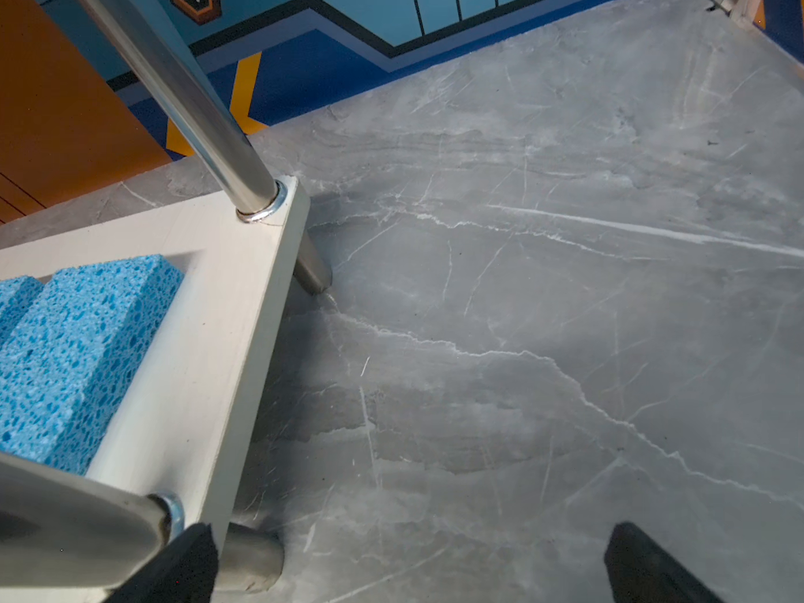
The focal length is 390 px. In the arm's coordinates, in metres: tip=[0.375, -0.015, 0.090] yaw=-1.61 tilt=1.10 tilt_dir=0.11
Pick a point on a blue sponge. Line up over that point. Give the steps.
Blue sponge: pixel (42, 403)
Going straight down, the gripper lands at: (468, 569)
Gap right in the image ~ -0.157 m
Gap up in the image ~ 0.055 m
Image right, in the arm's axes = (cos(yaw), sin(yaw)) = (cos(-1.61), sin(-1.61)) = (-0.039, -0.999)
Image up, in the arm's axes = (-sin(yaw), cos(yaw)) = (0.999, -0.039)
Move = gap right * image right + gap up * image up = -0.157 * (-0.039, -0.999) + 0.055 * (0.999, -0.039) = (0.061, 0.155) m
Goal = tip + move = (0.375, -0.015) + (0.061, 0.155) = (0.436, 0.140) m
Distance to move = sqrt(0.061**2 + 0.155**2) = 0.167 m
Lined up to begin with (within 0.02 m)? 0.167 >= 0.02, so no
